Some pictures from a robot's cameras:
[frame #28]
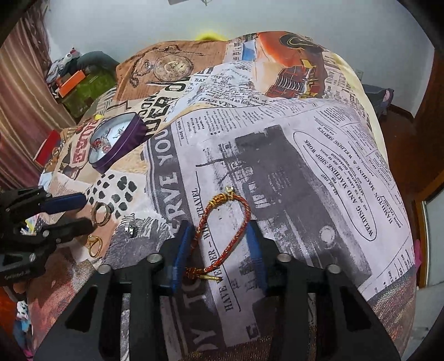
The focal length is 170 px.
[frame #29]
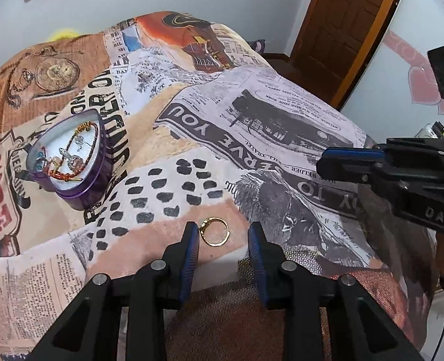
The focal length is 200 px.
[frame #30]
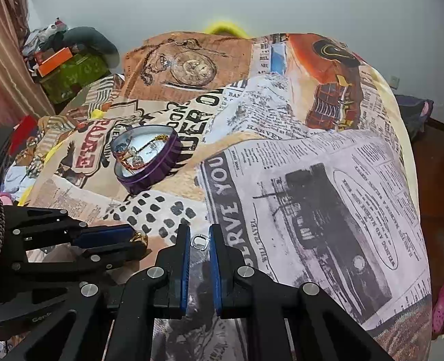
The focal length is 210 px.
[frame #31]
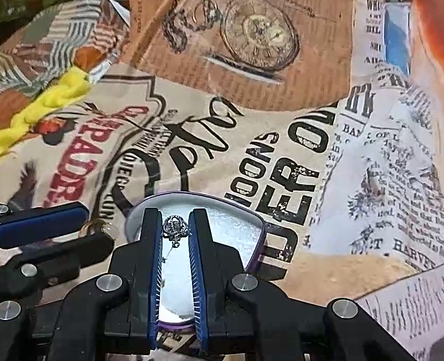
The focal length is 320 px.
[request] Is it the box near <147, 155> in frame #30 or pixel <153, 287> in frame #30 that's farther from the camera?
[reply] Of the box near <147, 155> in frame #30 and pixel <153, 287> in frame #30, the one farther from the camera is the box near <147, 155> in frame #30.
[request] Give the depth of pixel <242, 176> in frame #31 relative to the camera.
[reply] The range from the camera to pixel <242, 176> in frame #31 is 28.2 cm.
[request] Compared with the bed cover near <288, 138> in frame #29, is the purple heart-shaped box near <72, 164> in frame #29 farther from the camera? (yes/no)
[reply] No
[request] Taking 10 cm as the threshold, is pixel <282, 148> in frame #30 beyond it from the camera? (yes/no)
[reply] Yes
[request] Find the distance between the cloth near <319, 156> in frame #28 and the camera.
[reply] The depth of the cloth near <319, 156> in frame #28 is 14.1 cm.
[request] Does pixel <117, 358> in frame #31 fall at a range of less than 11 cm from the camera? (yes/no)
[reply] No
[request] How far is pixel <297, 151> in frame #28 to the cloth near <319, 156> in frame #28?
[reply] Measured point to point, pixel <297, 151> in frame #28 and the cloth near <319, 156> in frame #28 are 2.3 cm apart.
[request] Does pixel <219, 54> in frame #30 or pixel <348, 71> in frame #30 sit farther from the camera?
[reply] Of the two, pixel <219, 54> in frame #30 and pixel <348, 71> in frame #30, the farther is pixel <219, 54> in frame #30.
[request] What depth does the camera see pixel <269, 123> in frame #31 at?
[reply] From where the picture was taken, pixel <269, 123> in frame #31 is about 38.3 cm away.
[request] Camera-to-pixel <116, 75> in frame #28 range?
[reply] Looking through the camera, pixel <116, 75> in frame #28 is about 46.8 cm away.
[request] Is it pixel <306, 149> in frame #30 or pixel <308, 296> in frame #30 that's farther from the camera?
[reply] Between pixel <306, 149> in frame #30 and pixel <308, 296> in frame #30, the more distant from the lens is pixel <306, 149> in frame #30.
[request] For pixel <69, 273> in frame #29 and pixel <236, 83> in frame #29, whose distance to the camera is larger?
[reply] Between pixel <69, 273> in frame #29 and pixel <236, 83> in frame #29, the greater distance from the camera belongs to pixel <236, 83> in frame #29.
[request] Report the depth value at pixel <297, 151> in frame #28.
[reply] The camera sees pixel <297, 151> in frame #28 at a depth of 15.0 cm.
